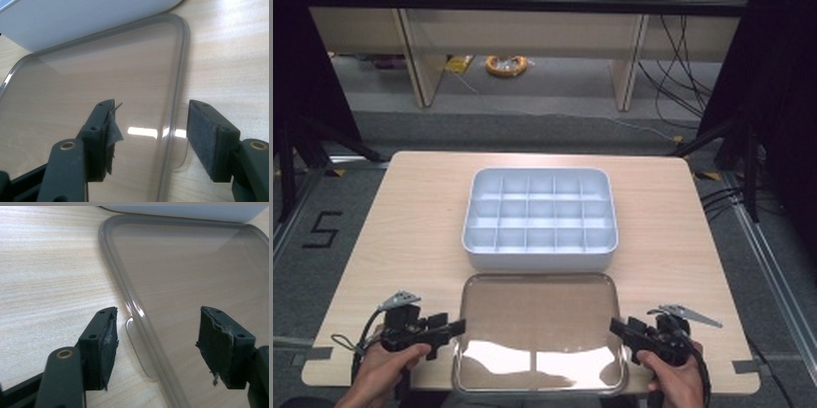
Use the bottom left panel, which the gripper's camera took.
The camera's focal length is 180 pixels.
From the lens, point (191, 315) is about 16 cm away.
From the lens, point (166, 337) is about 14 cm away.
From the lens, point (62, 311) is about 12 cm away.
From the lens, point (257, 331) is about 19 cm away.
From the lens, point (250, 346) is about 6 cm away.
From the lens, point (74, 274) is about 13 cm away.
